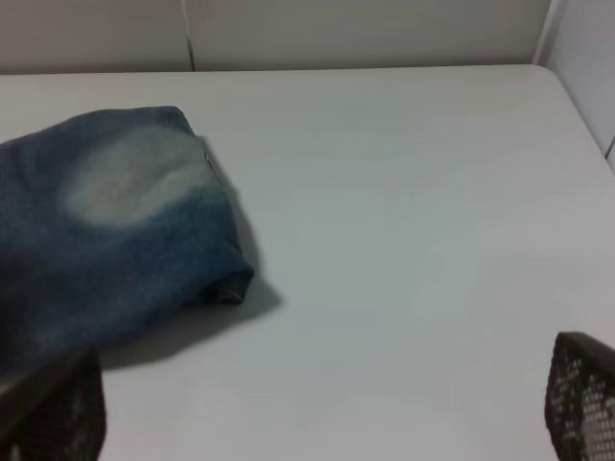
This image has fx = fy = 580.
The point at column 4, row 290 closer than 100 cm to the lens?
yes

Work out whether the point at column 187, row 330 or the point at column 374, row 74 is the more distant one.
the point at column 374, row 74

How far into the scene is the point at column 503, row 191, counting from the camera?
53.5 cm

